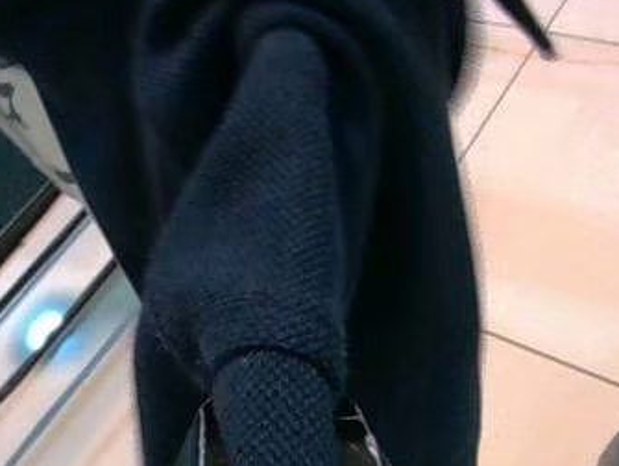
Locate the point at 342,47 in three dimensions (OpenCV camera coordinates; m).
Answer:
(0.004, -0.026, 0.111)

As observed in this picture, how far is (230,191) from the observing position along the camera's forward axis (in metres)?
0.10

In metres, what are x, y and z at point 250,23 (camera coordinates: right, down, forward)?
(-0.009, -0.030, 0.112)

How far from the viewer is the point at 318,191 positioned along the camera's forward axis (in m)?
0.10

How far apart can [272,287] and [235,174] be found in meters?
0.02

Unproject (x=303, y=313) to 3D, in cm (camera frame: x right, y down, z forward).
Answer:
(-0.1, 0.9, 8.5)

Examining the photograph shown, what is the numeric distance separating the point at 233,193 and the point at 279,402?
0.03 m

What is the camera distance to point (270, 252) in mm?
89

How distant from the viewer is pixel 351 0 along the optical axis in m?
0.11

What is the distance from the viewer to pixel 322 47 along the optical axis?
11.1cm

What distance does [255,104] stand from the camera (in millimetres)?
102

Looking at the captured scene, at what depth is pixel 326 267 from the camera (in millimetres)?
90

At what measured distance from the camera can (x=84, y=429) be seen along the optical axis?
3.352ft

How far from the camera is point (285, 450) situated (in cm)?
7.5
